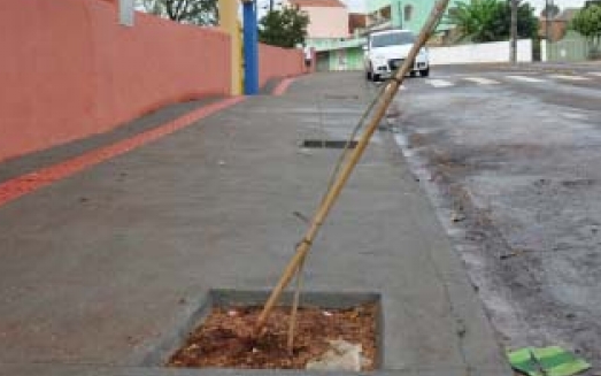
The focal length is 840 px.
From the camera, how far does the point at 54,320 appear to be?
3649mm

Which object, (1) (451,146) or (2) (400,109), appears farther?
(2) (400,109)

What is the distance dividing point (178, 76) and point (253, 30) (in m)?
8.68

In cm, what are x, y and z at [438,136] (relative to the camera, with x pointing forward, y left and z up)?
(1133, -187, 70)

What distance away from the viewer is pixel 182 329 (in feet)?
11.7

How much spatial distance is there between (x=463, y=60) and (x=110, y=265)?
64153 mm

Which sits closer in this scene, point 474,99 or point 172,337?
point 172,337

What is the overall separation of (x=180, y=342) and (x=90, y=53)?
8416 mm

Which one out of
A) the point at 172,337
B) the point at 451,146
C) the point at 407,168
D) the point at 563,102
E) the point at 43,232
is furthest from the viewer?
the point at 563,102

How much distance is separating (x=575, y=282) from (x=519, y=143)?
18.8 ft

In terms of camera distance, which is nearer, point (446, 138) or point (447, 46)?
point (446, 138)

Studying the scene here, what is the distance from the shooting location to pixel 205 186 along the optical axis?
710cm

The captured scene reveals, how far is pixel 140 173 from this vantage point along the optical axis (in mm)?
7868

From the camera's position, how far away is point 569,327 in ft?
12.2

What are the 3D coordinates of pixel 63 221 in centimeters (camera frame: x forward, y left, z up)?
(570, 159, -22)

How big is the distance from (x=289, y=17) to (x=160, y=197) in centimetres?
5790

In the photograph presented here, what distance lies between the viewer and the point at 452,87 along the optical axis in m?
20.3

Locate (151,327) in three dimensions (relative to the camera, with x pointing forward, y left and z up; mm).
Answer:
(3543, 621, -578)

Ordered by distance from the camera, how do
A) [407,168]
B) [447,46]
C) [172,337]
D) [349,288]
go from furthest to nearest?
[447,46], [407,168], [349,288], [172,337]

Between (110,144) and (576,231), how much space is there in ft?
21.0

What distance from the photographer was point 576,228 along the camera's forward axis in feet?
18.2

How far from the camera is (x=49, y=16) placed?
992 cm

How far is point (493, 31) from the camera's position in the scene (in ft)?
221
